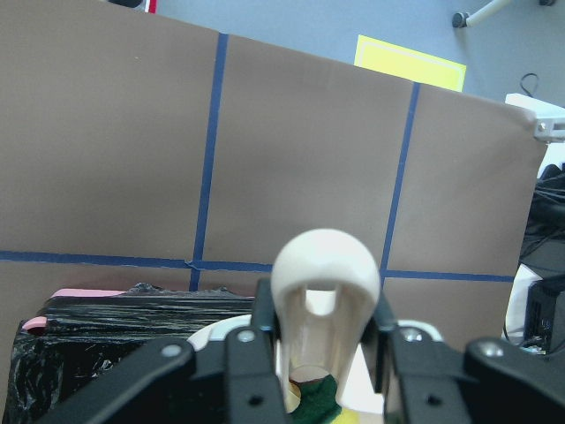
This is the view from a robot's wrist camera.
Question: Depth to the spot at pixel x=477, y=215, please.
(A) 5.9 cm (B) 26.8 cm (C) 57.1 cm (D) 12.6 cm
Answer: C

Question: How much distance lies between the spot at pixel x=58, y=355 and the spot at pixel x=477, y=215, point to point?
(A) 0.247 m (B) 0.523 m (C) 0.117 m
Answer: B

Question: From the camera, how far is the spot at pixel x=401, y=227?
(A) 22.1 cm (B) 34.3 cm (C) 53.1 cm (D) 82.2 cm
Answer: C

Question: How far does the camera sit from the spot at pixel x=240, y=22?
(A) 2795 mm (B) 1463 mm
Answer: B

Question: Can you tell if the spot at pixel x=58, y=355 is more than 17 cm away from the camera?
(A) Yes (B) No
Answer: A

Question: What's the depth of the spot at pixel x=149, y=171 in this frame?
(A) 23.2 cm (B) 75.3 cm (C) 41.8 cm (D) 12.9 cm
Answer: C

